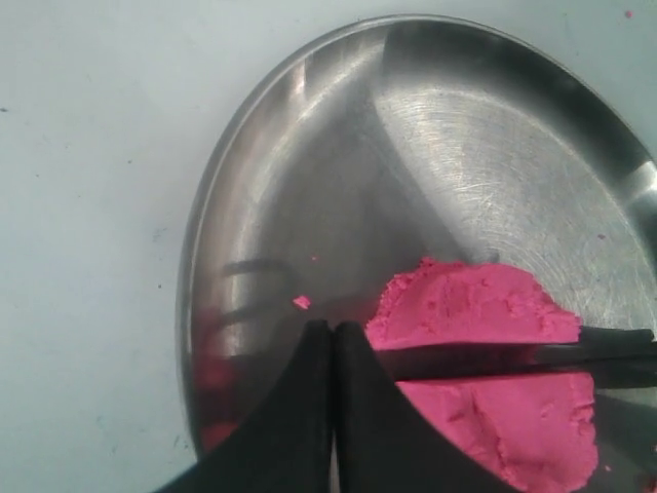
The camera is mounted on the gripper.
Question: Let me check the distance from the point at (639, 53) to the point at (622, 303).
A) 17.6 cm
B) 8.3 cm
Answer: A

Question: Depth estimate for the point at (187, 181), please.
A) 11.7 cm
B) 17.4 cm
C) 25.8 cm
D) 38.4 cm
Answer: B

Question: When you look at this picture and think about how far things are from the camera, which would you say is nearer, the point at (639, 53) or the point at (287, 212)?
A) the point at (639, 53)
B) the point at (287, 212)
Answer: B

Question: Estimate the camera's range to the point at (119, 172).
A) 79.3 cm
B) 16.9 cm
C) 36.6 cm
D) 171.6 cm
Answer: B

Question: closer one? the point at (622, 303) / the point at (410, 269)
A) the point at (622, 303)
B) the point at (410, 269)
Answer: B

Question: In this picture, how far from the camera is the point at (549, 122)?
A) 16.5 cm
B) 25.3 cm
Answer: B

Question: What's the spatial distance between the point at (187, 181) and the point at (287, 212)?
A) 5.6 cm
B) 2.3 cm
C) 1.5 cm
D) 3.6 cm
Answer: D

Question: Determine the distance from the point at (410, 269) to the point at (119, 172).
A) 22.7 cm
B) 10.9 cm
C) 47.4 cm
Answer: B

